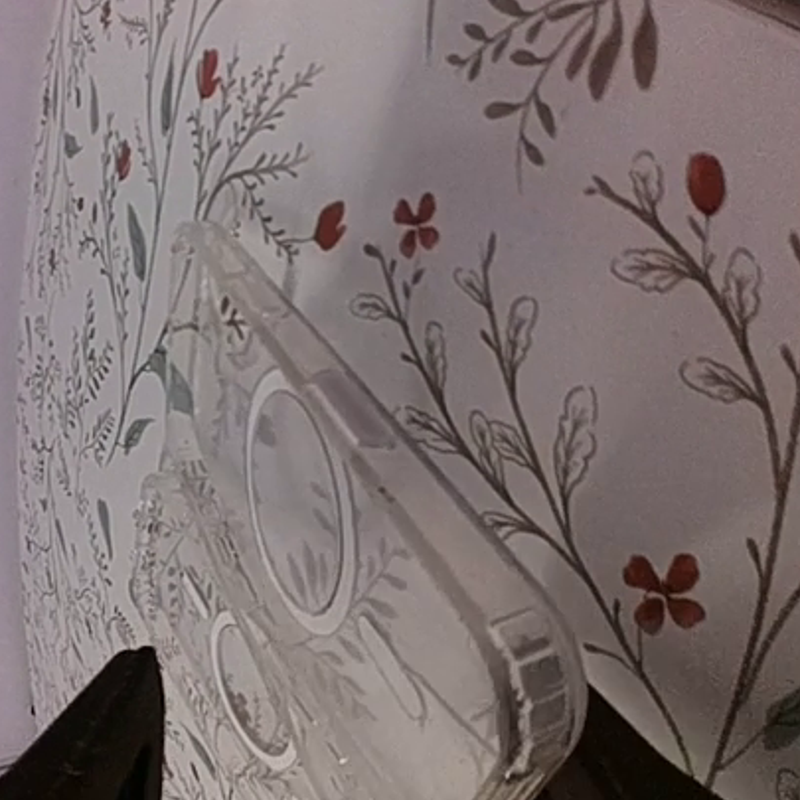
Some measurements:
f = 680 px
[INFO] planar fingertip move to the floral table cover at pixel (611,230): 1.6 in to the right; 2.5 in up
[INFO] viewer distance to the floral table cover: 3.5 in
